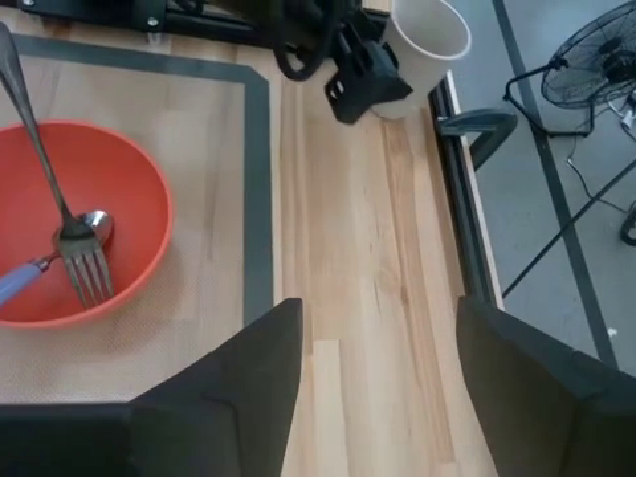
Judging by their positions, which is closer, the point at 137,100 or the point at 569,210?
the point at 137,100

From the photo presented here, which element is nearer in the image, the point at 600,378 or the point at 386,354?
the point at 600,378

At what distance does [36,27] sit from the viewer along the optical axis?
43.2 cm

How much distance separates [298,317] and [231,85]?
41.1 cm

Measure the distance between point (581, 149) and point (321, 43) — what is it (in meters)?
1.89

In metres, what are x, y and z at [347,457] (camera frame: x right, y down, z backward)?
(0.024, 0.173, -0.335)

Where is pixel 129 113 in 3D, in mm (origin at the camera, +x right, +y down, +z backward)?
(-178, -119, -416)

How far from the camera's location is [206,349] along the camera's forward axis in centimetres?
34.5

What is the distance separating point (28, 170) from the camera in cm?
32.7

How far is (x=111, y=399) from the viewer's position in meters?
0.32

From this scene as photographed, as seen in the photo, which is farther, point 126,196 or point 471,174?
point 471,174

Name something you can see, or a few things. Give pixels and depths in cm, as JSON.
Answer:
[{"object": "metal fork", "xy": [49, 179], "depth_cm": 31.1}, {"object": "blue-handled spoon", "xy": [3, 285], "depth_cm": 27.1}]

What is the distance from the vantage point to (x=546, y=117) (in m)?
1.81

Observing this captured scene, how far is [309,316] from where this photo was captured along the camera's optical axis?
1.227ft

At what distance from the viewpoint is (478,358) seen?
0.295 ft

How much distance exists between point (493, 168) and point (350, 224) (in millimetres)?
1402

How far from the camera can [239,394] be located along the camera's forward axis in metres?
0.06

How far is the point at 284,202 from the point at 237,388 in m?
0.36
